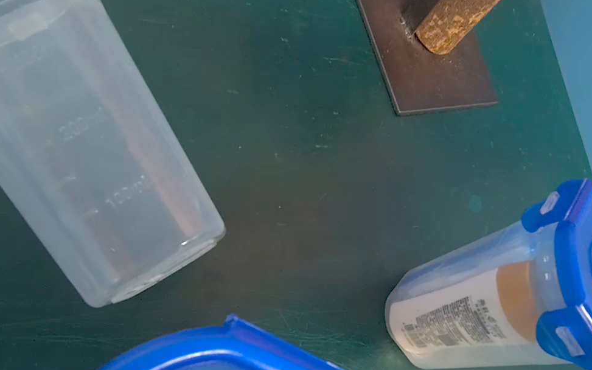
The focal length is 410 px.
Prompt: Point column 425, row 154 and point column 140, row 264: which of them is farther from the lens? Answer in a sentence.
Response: Point column 425, row 154 is deeper.

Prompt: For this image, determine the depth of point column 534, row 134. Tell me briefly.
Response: Depth: 41.6 centimeters.

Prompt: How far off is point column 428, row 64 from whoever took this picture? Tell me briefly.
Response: Roughly 36.9 centimeters.

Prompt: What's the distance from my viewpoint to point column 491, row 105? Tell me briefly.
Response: Depth: 39.6 centimeters.

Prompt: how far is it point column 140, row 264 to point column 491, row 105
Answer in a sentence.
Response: That's roughly 35.3 centimeters.

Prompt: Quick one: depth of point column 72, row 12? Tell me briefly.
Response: About 17.9 centimeters.

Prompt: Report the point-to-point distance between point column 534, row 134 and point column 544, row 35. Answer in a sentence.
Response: The distance is about 13.3 centimeters.

